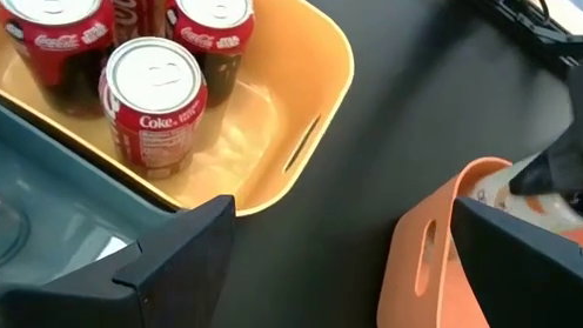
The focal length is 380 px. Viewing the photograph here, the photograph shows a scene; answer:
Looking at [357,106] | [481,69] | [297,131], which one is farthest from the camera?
[481,69]

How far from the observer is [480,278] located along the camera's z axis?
0.298 feet

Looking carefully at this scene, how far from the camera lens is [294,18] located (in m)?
0.314

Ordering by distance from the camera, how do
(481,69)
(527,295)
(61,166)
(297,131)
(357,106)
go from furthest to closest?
(481,69) > (357,106) > (297,131) > (61,166) > (527,295)

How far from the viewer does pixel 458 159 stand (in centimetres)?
45.3

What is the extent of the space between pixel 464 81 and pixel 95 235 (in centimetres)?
46.6

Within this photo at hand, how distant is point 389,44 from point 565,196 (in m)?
0.304

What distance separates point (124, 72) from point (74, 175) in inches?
3.94

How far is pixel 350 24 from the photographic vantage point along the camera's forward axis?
18.56 inches

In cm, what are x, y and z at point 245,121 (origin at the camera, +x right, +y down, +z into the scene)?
(-4.6, -4.2, 38.0)

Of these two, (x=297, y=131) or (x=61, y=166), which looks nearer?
(x=61, y=166)

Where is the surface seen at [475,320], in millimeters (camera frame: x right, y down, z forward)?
(188, 160, 384)

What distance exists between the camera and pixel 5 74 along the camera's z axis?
0.331 metres

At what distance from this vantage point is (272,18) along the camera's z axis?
32.3 centimetres

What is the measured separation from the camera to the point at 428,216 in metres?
0.305

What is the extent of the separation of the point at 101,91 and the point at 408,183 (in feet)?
1.031

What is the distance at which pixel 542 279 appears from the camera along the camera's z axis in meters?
0.069

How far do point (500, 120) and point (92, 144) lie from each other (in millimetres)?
483

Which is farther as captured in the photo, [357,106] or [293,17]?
[357,106]

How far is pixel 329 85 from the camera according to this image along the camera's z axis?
316mm

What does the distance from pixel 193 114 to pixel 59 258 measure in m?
0.159

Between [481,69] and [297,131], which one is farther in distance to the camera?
[481,69]

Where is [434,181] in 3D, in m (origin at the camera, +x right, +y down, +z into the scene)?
(0.164, 0.020, 0.431)
